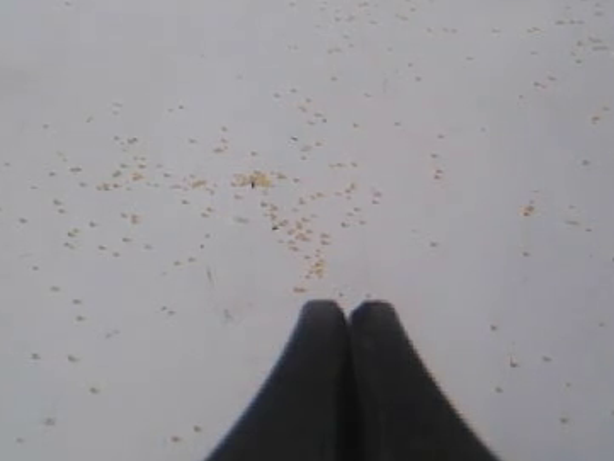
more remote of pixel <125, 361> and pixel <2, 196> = pixel <2, 196>
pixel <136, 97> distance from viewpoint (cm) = 34.1
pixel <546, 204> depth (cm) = 29.9
